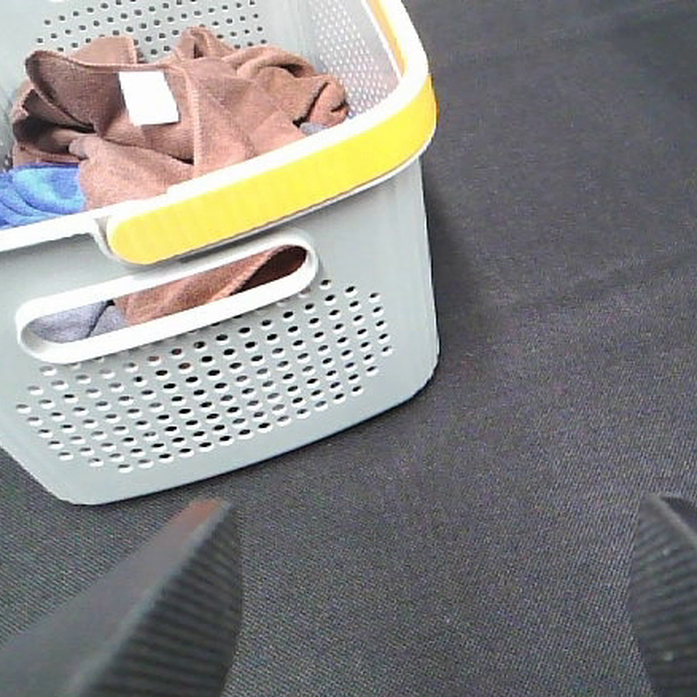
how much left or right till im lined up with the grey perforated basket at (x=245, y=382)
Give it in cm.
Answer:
left by 8.6 cm
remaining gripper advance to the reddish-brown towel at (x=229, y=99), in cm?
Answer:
43.0 cm
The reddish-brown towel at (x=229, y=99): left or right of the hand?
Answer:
left
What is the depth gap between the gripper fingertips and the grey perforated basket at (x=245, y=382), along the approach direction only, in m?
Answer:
0.244 m
